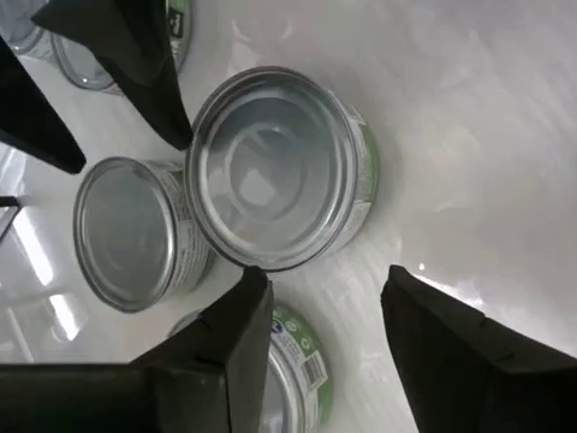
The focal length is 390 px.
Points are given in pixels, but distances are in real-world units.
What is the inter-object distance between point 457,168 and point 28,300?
35.4cm

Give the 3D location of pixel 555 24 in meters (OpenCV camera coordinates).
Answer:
(0.095, -0.068, 0.137)

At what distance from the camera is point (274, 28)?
193 mm

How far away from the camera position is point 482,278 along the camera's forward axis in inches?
6.04

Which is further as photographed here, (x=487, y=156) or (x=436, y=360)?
(x=487, y=156)

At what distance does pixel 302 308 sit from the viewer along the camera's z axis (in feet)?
0.643

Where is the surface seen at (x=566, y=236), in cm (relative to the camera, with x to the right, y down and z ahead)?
(10.0, 0.7, 13.9)

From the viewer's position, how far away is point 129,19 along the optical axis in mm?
126

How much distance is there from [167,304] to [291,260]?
0.404 ft

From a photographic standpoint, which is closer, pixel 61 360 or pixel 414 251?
pixel 414 251

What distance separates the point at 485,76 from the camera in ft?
0.488

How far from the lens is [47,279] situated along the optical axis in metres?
0.314

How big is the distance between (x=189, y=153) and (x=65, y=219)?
0.178 m

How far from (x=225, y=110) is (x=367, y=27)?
2.85 inches

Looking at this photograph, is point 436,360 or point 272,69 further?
point 272,69

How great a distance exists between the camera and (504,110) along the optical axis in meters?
0.146

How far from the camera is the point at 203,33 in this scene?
216 millimetres

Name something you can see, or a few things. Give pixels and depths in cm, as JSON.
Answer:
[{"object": "silver-topped can", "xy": [275, 170], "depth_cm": 15.7}]
